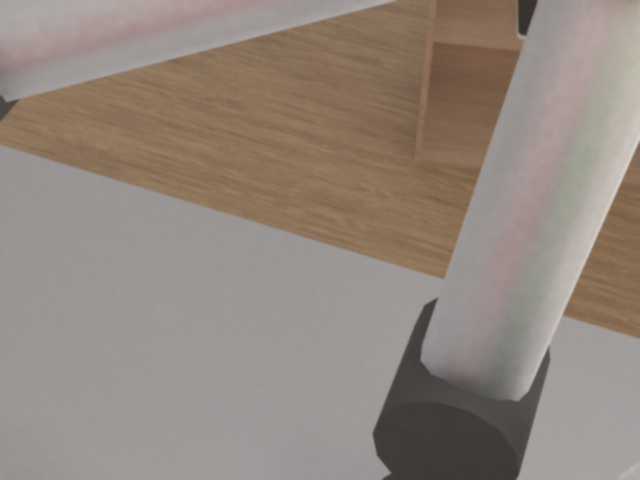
Q: How far away does point (94, 210) sit from the point where this was shot (millimeters)? Just the number.
A: 1099
Q: How far away does point (603, 24) sit from the point where this was shot (millimeters)? Just the number.
A: 527
Q: How far away does point (419, 283) sit from the point where this was shot (millimeters)? Just the number.
A: 1046
Q: How far away does point (429, 366) sit from the point where this was shot (millimeters)? Just the number.
A: 708
Q: How far away does point (12, 54) sit from the point where this was shot (millimeters)? Just the number.
A: 638
Q: How far away does point (405, 464) sit from the point where this was shot (millimeters)? Just the number.
A: 730
Q: Next, the distance between point (429, 366) and point (603, 24). Answer in millimeters. Just the number.
A: 246
Q: What distance separates point (405, 464) from point (528, 275) (millimeters)? Just the number.
A: 159
